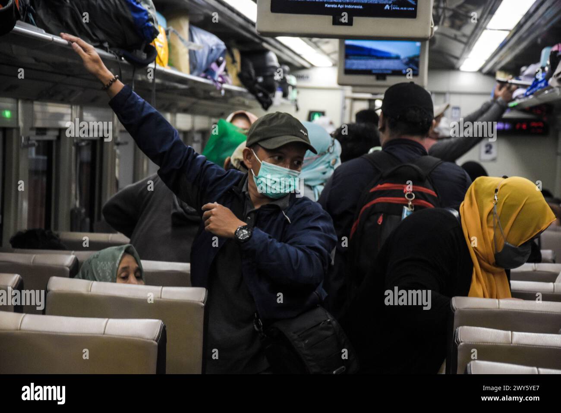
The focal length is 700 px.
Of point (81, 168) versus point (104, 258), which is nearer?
point (104, 258)

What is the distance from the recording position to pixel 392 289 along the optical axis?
2.14 metres

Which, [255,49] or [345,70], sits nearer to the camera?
[345,70]

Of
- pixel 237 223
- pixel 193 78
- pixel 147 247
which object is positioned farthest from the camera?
pixel 193 78

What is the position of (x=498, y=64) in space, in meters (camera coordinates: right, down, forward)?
(3.12, -2.03, 10.09)

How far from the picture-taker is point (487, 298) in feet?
6.63

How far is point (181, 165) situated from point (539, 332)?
121 cm

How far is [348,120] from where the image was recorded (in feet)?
41.3

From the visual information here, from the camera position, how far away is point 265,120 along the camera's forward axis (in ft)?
7.30

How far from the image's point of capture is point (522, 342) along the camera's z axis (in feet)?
5.67

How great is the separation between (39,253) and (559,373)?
7.83ft

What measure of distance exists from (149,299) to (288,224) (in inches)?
18.9

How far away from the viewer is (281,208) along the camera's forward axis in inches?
86.1

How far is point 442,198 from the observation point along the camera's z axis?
2906mm

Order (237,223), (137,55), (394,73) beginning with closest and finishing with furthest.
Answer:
(237,223) → (137,55) → (394,73)

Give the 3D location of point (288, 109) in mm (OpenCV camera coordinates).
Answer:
(138, -1673, 12148)

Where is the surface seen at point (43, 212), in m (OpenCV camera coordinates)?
(-1.85, 0.05, 5.50)

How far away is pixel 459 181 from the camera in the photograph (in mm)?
2951

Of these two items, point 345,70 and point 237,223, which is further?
point 345,70

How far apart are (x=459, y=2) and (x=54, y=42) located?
388cm

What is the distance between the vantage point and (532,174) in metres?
11.4

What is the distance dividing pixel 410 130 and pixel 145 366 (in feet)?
6.09

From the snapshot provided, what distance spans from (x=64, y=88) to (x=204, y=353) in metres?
3.58
